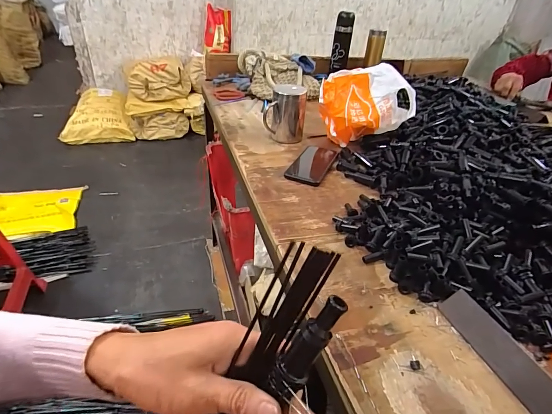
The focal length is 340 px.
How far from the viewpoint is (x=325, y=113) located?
0.77m

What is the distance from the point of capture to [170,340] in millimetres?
243

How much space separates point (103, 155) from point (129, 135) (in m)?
0.21

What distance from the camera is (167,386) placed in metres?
0.22

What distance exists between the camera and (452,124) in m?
0.77

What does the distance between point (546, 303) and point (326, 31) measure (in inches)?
100.32

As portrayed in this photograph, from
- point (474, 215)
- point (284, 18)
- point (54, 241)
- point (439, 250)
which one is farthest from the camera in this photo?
point (284, 18)

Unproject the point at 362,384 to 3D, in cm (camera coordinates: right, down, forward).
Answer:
(8.8, 18.0, 34.2)

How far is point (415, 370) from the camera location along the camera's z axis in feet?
1.18

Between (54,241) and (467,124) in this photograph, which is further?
(54,241)

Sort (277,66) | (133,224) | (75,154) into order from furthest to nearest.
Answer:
(75,154)
(133,224)
(277,66)

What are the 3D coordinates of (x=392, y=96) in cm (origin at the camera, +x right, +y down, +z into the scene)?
(25.0, -23.7, 72.2)

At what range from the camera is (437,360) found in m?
0.37

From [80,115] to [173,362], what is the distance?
94.94 inches

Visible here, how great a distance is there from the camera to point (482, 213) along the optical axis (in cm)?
54.7

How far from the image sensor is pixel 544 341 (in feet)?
1.27

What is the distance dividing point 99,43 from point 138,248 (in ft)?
5.40

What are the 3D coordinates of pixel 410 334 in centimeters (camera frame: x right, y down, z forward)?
(15.8, 14.9, 39.5)

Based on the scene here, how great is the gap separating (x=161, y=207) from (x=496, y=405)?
1617 mm

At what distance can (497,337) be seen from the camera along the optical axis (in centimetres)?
37.4

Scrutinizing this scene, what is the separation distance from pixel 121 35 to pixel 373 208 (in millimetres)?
2442

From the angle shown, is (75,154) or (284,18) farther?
(284,18)

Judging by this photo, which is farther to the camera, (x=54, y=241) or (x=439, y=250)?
(x=54, y=241)
